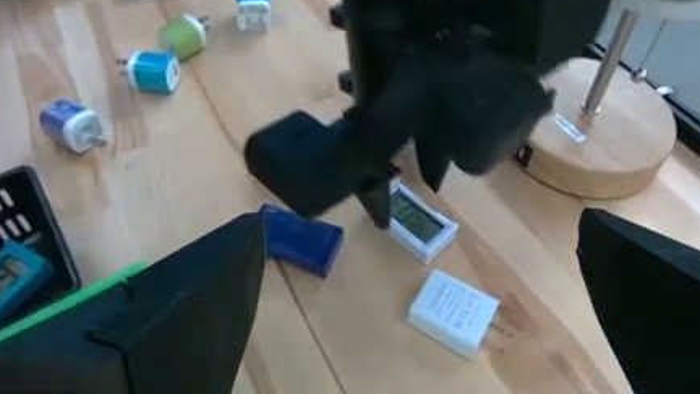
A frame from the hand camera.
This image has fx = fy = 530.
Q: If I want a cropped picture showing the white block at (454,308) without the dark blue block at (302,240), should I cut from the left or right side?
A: Left.
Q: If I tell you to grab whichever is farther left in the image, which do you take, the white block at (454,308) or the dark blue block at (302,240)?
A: The dark blue block.
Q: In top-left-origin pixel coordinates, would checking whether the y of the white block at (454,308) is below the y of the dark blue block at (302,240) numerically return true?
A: No.
